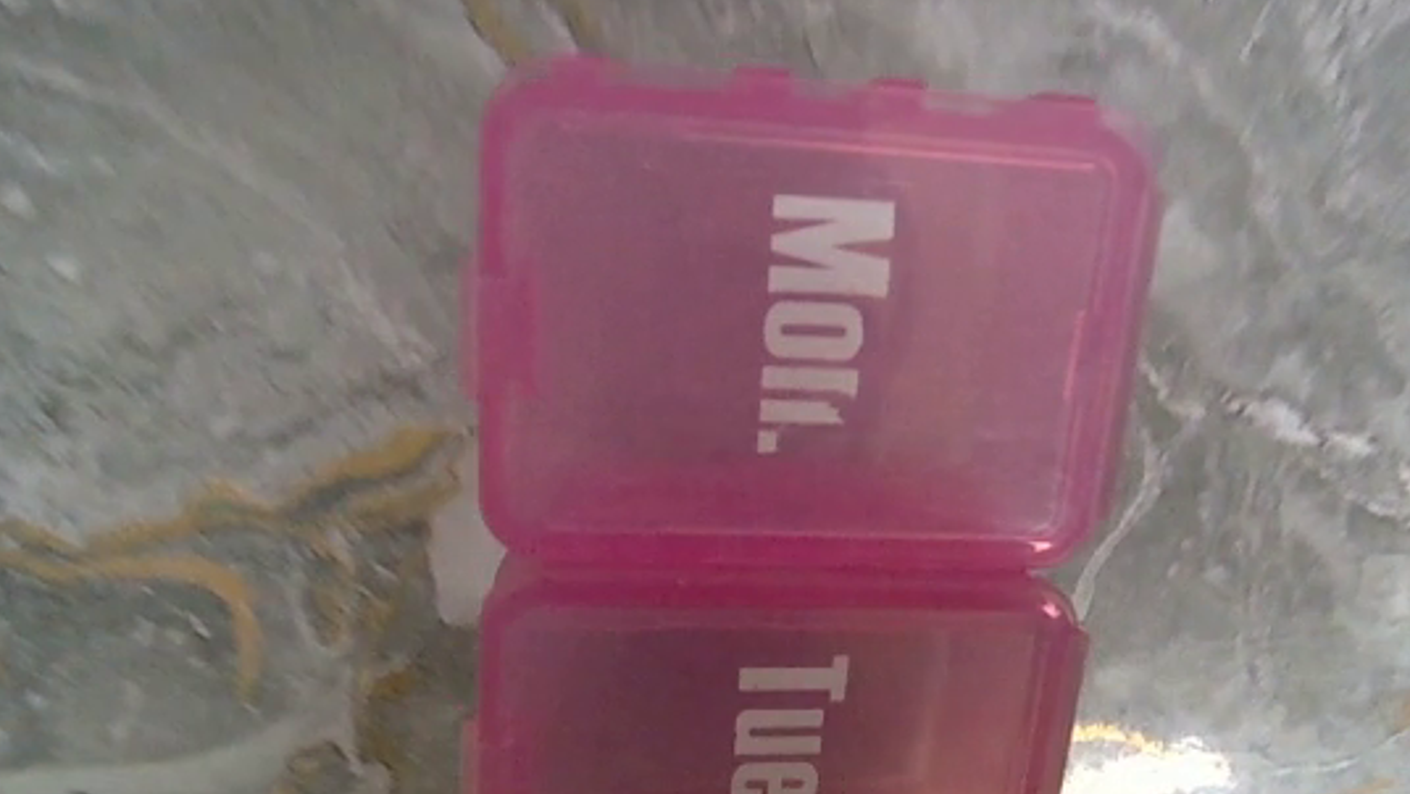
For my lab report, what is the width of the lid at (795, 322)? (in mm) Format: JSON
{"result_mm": 27}
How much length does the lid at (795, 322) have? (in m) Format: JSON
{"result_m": 0.039}
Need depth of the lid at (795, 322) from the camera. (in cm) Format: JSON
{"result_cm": 5.8}
